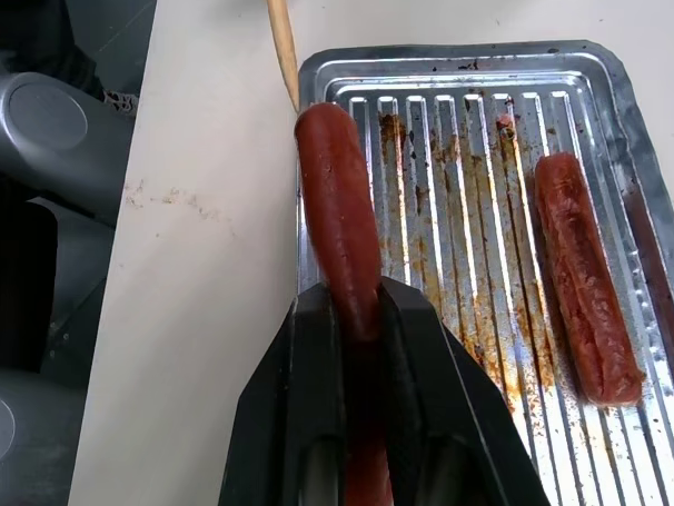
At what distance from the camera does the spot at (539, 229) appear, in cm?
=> Roughly 17.6 centimeters.
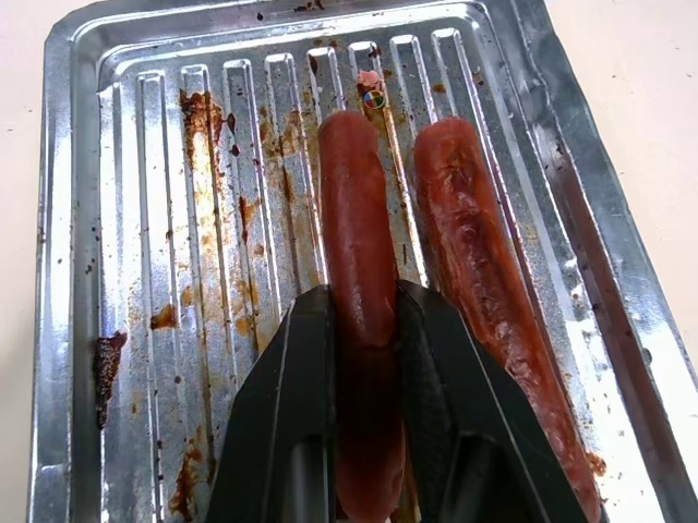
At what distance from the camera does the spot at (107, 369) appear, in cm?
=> Roughly 10.4 centimeters.
